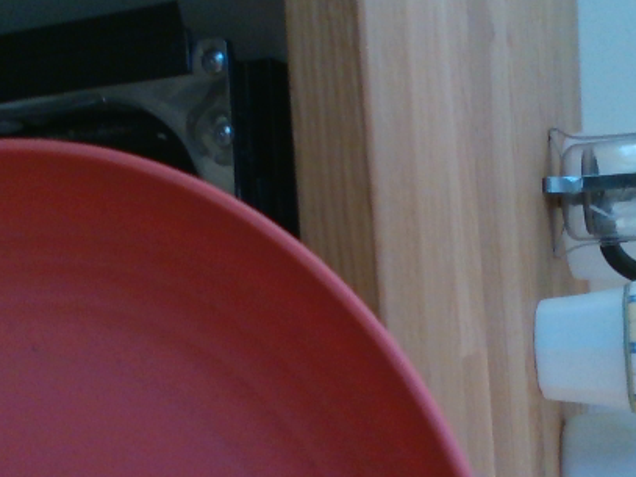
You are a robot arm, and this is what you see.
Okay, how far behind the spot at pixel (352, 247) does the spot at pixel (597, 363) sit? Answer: 9.9 in
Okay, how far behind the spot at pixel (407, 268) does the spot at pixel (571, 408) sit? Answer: 14.4 in
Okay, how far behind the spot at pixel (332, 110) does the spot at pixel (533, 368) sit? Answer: 10.3 in
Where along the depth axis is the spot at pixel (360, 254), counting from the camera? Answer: 11.4 in
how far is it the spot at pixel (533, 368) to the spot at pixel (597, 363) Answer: 1.4 in
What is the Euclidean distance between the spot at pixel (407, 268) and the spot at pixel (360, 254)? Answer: 1.3 in
